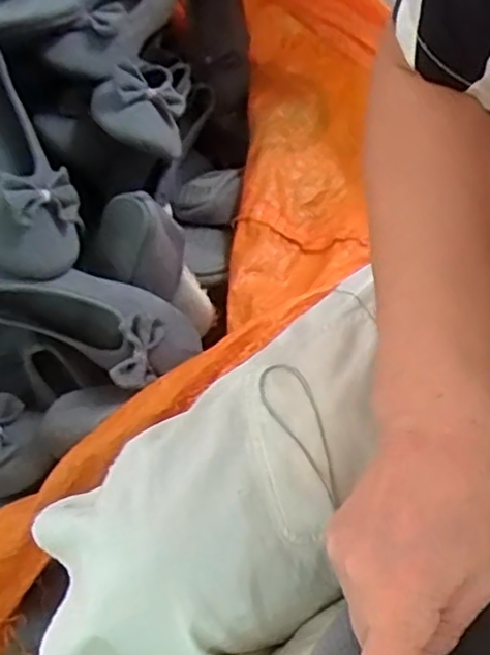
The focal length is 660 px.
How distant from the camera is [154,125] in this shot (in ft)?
2.478

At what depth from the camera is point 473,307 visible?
0.309m

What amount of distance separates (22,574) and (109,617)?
265 mm

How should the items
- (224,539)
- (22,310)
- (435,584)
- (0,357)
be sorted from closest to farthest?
1. (435,584)
2. (224,539)
3. (22,310)
4. (0,357)

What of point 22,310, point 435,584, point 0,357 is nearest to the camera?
point 435,584

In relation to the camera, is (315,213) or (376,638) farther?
(315,213)

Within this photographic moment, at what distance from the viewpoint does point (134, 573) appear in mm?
334

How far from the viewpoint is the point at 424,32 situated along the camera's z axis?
31.5cm

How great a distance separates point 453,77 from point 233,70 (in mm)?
716

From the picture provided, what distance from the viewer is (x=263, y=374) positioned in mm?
382

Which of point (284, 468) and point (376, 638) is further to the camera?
point (284, 468)

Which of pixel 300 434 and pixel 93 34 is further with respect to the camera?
pixel 93 34

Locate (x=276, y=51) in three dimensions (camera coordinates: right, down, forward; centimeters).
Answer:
(4.6, -37.7, 95.4)

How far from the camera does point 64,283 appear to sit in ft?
2.140

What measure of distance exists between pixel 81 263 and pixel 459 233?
45.7 centimetres

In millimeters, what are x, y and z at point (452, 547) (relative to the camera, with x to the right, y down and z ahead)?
(85, 90, 258)

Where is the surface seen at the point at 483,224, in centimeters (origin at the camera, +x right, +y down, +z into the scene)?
(11.8, -5.1, 32.6)

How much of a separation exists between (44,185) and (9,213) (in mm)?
48

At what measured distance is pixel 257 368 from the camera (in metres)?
0.393

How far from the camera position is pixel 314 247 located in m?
0.746

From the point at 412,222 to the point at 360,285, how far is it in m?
0.105

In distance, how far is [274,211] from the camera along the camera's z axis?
0.758 m

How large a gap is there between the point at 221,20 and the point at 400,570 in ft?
3.387
